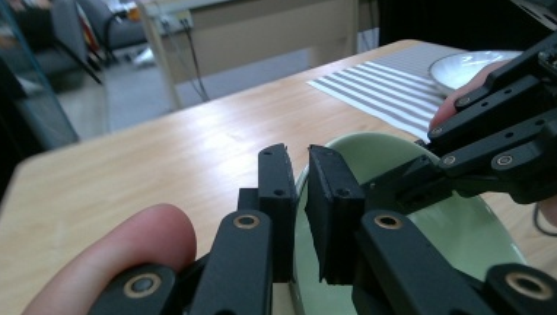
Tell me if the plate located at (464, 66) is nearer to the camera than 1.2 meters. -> yes
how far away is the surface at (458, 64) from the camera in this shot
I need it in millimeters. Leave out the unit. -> 515
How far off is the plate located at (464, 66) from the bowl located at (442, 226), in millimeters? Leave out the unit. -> 449
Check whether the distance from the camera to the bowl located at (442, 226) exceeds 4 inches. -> yes
